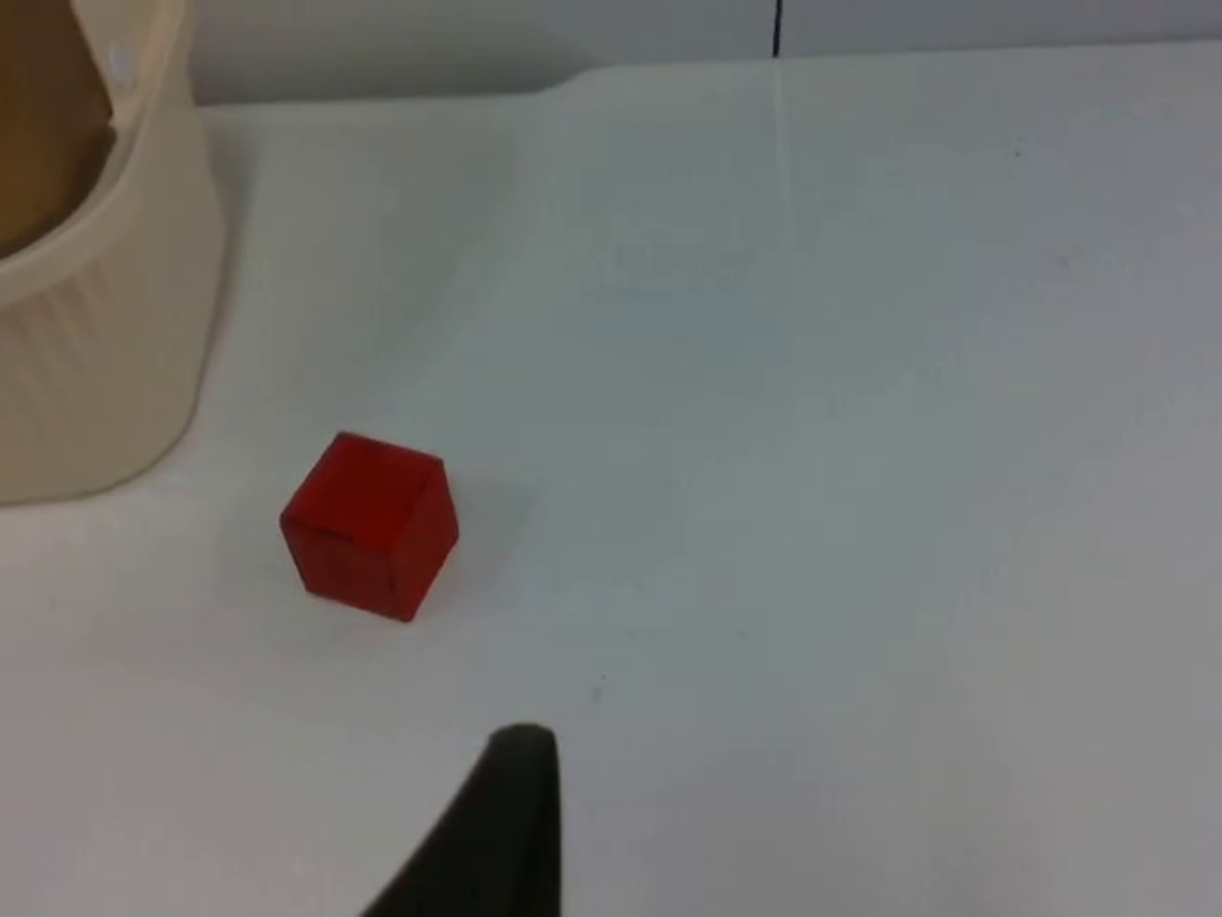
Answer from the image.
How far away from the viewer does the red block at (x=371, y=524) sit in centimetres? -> ~42.8 centimeters.
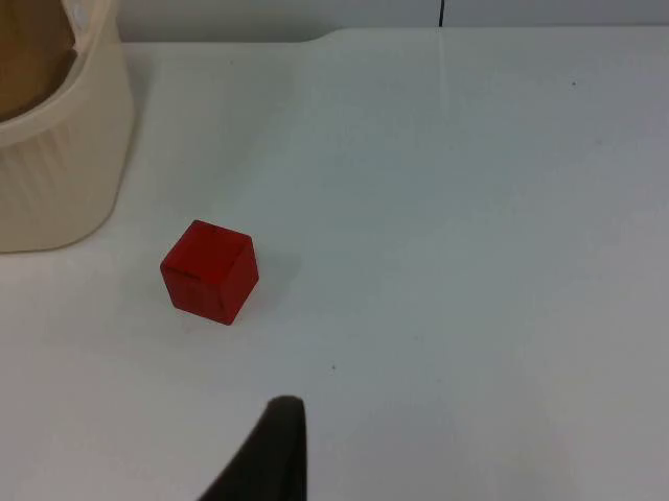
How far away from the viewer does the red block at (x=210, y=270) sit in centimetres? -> ~42.3 centimeters.
